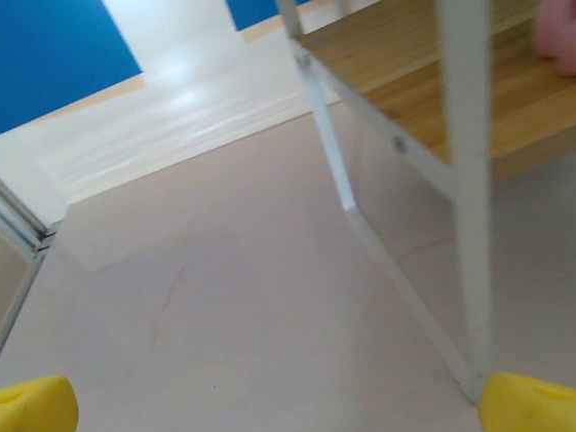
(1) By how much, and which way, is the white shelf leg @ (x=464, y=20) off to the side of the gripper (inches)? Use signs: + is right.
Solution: 2
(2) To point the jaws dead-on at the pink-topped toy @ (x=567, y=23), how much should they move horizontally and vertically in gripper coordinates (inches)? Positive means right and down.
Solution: [4, -3]
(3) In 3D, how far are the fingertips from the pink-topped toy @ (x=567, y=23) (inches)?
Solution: 6
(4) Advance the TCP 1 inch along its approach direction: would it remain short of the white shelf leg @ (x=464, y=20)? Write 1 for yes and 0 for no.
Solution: 1
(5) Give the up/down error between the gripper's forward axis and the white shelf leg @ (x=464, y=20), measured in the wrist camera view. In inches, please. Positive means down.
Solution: -3
